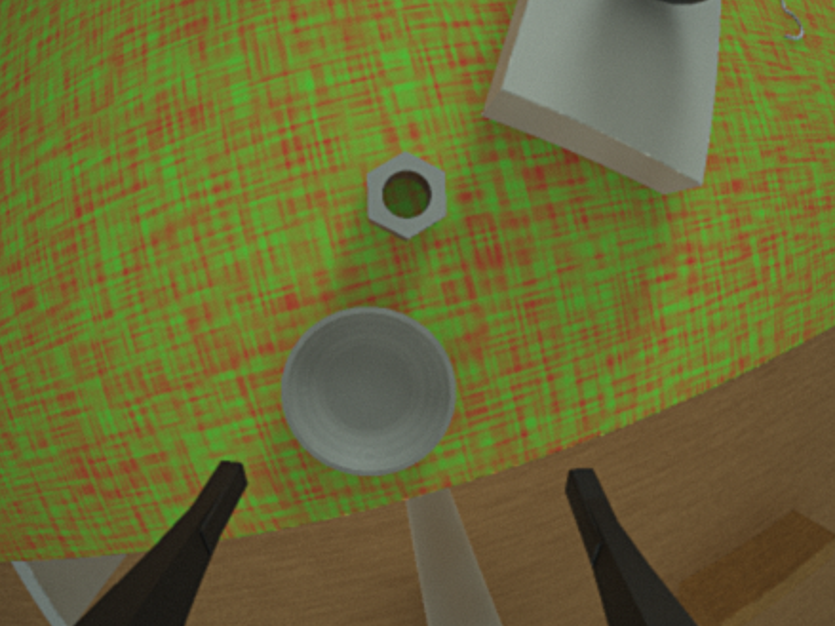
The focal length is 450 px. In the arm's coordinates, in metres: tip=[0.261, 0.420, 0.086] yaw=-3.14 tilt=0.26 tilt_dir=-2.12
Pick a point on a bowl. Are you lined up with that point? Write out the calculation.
Bowl: pixel (368, 391)
Going straight down, the gripper lands at: (388, 394)
Error right in the image ~ -0.011 m
Error up in the image ~ 0.002 m
Image right, in the arm's axes = (cos(yaw), sin(yaw)) = (cos(-3.14), sin(-3.14)) = (-1.000, -0.002)
Image up, in the arm's axes = (-sin(yaw), cos(yaw)) = (0.002, -1.000)
Move = error right * image right + error up * image up = -0.011 * (-1.000, -0.002) + 0.002 * (0.002, -1.000) = (0.011, -0.002) m
Target = tip + move = (0.261, 0.420) + (0.011, -0.002) = (0.272, 0.418) m
Length of the move = sqrt(0.011**2 + (-0.002)**2) = 0.011 m
Lined up (within 0.02 m)? 0.011 < 0.02, so yes
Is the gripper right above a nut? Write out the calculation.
Nut: pixel (413, 174)
Going straight down, the gripper lands at: (388, 394)
Error right in the image ~ 0.012 m
Error up in the image ~ 0.116 m
Image right, in the arm's axes = (cos(yaw), sin(yaw)) = (cos(-3.14), sin(-3.14)) = (-1.000, -0.002)
Image up, in the arm's axes = (-sin(yaw), cos(yaw)) = (0.002, -1.000)
Move = error right * image right + error up * image up = 0.012 * (-1.000, -0.002) + 0.116 * (0.002, -1.000) = (-0.012, -0.116) m
Target = tip + move = (0.261, 0.420) + (-0.012, -0.116) = (0.249, 0.304) m
Length of the move = sqrt((-0.012)**2 + (-0.116)**2) = 0.117 m
Lined up (within 0.02 m)? 0.117 >= 0.02, so no
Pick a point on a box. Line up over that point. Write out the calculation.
Box: pixel (613, 78)
Going straight down, the gripper lands at: (388, 394)
Error right in the image ~ 0.114 m
Error up in the image ~ 0.173 m
Image right, in the arm's axes = (cos(yaw), sin(yaw)) = (cos(-3.14), sin(-3.14)) = (-1.000, -0.002)
Image up, in the arm's axes = (-sin(yaw), cos(yaw)) = (0.002, -1.000)
Move = error right * image right + error up * image up = 0.114 * (-1.000, -0.002) + 0.173 * (0.002, -1.000) = (-0.114, -0.173) m
Target = tip + move = (0.261, 0.420) + (-0.114, -0.173) = (0.147, 0.247) m
Length of the move = sqrt((-0.114)**2 + (-0.173)**2) = 0.207 m
Lined up already (within 0.02 m)? 0.207 >= 0.02, so no
